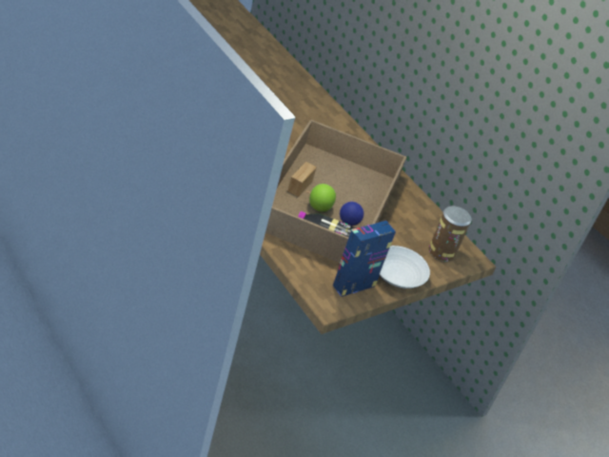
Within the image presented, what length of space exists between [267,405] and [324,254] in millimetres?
749

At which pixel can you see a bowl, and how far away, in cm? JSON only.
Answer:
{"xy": [404, 268], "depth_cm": 217.2}

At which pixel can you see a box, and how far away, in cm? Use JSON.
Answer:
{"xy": [363, 258], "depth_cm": 200.4}

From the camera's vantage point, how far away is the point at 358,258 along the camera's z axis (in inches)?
78.43

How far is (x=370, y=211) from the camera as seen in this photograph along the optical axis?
229.8cm

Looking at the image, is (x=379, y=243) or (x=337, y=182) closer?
(x=379, y=243)

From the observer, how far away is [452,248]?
2.19m

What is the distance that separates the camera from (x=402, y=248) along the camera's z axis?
218.4 centimetres

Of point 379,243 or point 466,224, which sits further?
point 466,224

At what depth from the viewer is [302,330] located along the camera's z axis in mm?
2971

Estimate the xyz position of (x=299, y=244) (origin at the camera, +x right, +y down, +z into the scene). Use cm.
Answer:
(-1.2, 3.5, 215.0)

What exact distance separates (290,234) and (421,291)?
319 millimetres

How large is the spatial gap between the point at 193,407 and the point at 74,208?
2.094 ft

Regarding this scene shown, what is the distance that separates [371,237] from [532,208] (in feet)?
2.34

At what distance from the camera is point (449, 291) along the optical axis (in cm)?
286.2

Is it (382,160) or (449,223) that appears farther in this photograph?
(382,160)

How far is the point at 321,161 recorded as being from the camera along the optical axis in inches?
94.74

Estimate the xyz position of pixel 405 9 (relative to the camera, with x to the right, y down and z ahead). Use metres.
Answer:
(0.292, -0.629, 2.740)

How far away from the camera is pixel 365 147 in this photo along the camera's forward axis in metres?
2.39
